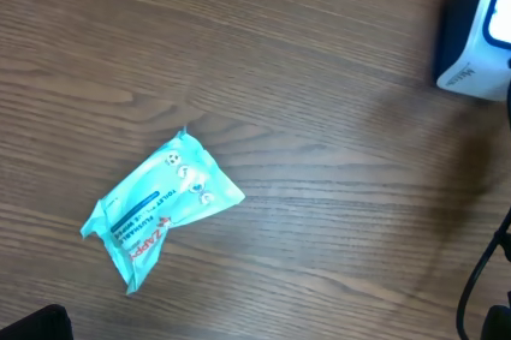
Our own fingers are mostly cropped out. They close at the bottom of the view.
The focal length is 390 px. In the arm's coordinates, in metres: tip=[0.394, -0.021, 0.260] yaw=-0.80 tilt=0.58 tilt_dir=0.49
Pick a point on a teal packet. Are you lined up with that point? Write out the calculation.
Teal packet: at (177, 189)
Going straight down, the gripper lands at: (213, 255)
Error right in the image ≈ -0.033 m
Error up in the image ≈ 0.057 m
Image right, in the arm's axes = (cos(yaw), sin(yaw)) = (cos(-0.80), sin(-0.80)) = (0.697, -0.717)
Image up, in the arm's axes = (-sin(yaw), cos(yaw)) = (0.717, 0.697)
Move = error right × image right + error up × image up = -0.033 × (0.697, -0.717) + 0.057 × (0.717, 0.697) = (0.018, 0.063) m
Goal = tip + move = (0.394, -0.021) + (0.018, 0.063) = (0.412, 0.042) m
Length of the move = √(0.018² + 0.063²) = 0.066 m
Lined up (within 0.02 m)? 0.066 ≥ 0.02, so no
